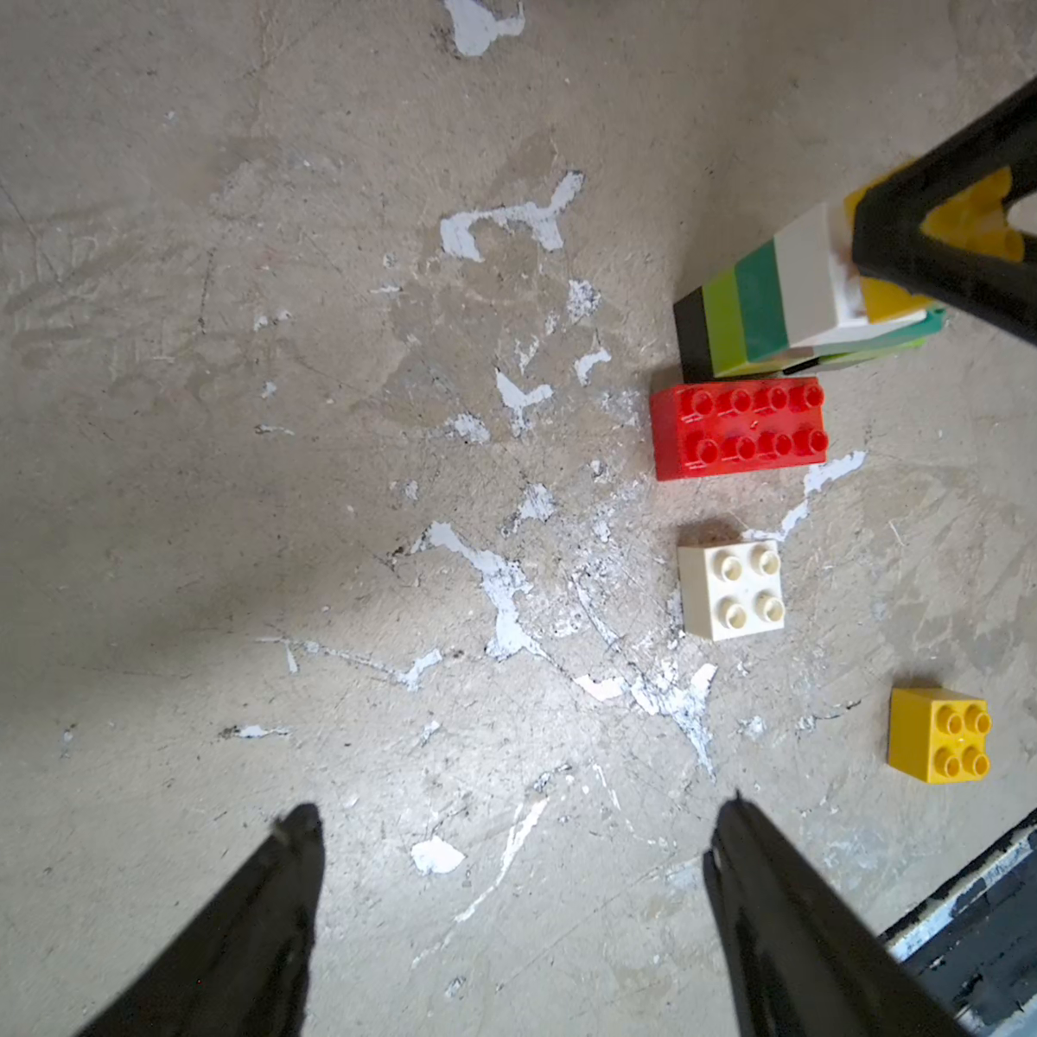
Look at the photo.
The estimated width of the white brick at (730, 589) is 0.04 m.
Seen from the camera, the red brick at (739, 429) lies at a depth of 0.22 m.
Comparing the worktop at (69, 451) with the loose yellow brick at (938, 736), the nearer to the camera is the worktop.
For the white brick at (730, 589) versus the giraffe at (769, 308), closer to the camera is the giraffe.
